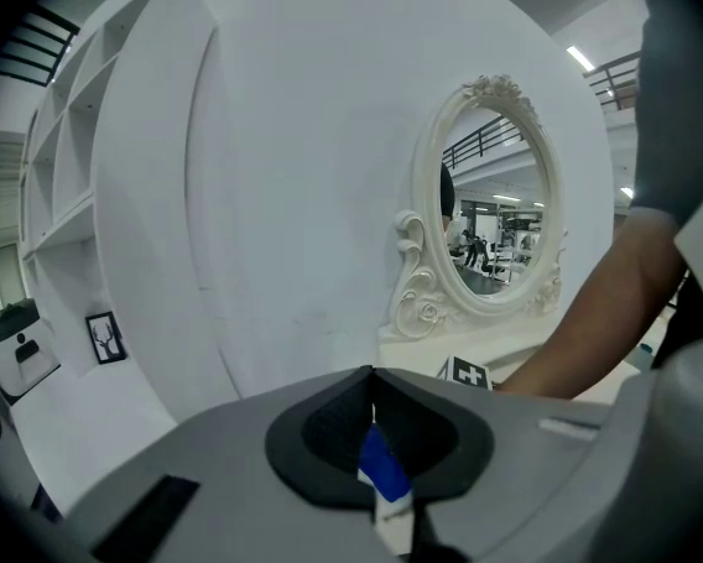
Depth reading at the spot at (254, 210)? About 40.9 centimetres.
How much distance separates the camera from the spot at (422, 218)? About 38.1 centimetres.
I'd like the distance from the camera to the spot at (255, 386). About 55.2 centimetres.
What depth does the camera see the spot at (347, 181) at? About 39.8 centimetres.
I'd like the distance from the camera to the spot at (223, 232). About 41.9 centimetres.
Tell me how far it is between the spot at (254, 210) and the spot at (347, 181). About 23.1 centimetres.
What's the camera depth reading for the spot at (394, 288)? About 47.4 centimetres.
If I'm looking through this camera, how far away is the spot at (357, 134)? About 36.6 centimetres.
